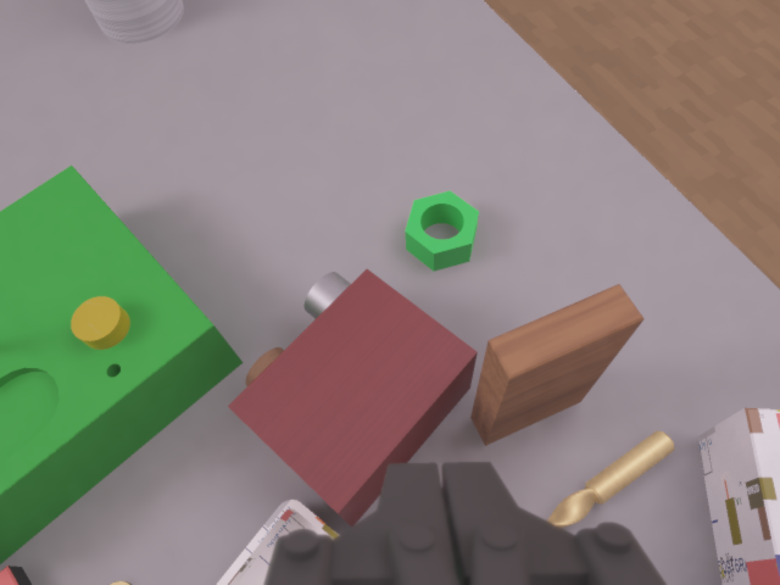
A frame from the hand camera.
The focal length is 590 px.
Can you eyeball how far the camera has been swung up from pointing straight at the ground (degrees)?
28
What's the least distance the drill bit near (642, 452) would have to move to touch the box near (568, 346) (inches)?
1.3
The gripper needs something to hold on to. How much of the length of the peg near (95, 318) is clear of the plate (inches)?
0.4
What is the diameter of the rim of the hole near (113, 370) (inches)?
0.3
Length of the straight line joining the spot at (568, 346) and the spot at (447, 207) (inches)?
6.1
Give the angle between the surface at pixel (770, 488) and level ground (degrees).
1
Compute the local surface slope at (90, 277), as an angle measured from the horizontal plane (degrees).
0
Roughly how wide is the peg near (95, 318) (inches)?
0.9
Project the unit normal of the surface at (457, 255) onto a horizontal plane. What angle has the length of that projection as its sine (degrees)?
90
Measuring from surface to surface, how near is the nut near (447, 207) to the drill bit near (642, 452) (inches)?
5.2
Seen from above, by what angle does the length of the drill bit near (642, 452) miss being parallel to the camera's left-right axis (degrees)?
33
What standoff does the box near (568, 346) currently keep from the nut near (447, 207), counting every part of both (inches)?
3.3
